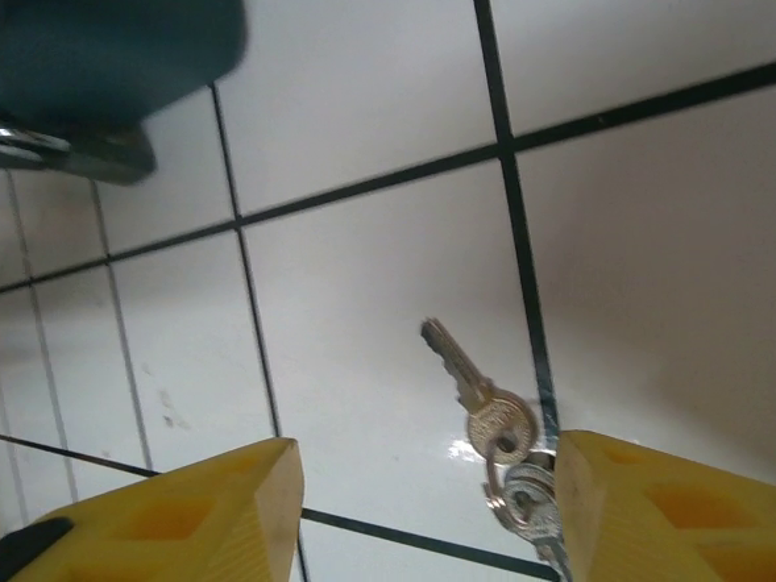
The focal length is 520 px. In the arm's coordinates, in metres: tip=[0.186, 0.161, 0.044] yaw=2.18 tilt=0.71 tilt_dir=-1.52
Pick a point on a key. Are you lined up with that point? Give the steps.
Key: at (501, 418)
Going straight down, the gripper lands at: (516, 403)
Offset right in the picture ≈ -0.004 m
Offset up in the picture ≈ -0.004 m
Picture right, in the arm's axes = (cos(yaw), sin(yaw)) = (cos(2.18), sin(2.18)) = (-0.572, 0.820)
Picture up, in the arm's axes = (-sin(yaw), cos(yaw)) = (-0.820, -0.572)
Move = offset right * picture right + offset up * picture up = -0.004 * (-0.572, 0.820) + (-0.004) * (-0.820, -0.572) = (0.006, -0.001) m
New position = tip + move = (0.186, 0.161) + (0.006, -0.001) = (0.192, 0.160) m
Length of the move = sqrt(0.006^2 + (-0.001)^2) = 0.006 m
Lined up (within 0.02 m)? 0.006 < 0.02, so yes
